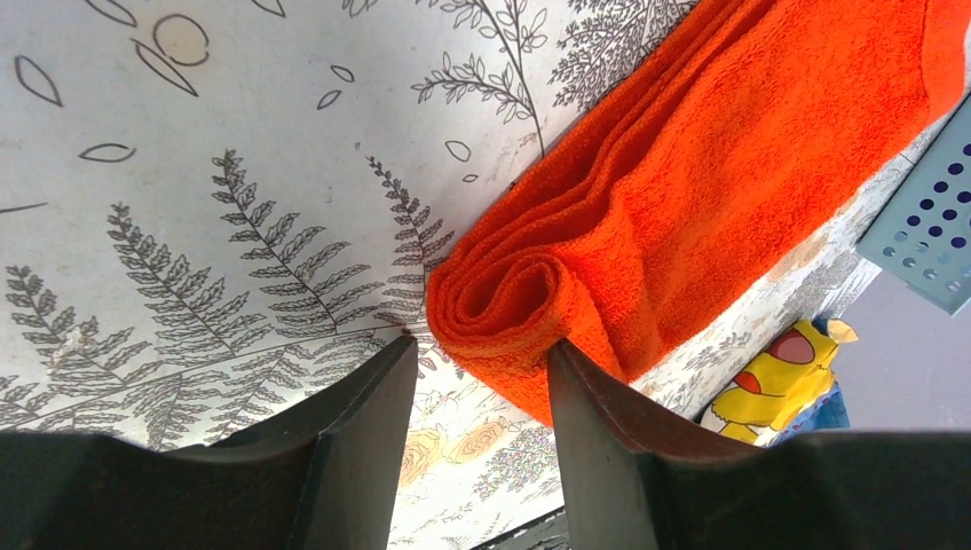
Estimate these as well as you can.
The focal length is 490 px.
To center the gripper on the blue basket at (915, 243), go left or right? Relative to the end effector, the blue basket at (915, 243) falls on the right.
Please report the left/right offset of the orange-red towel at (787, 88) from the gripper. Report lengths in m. Centering the tool tip on the orange-red towel at (787, 88) calls for a sideways translation of 0.099 m right.
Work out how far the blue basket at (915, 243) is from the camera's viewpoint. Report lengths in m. In camera coordinates, the blue basket at (915, 243) has a depth of 0.386 m.
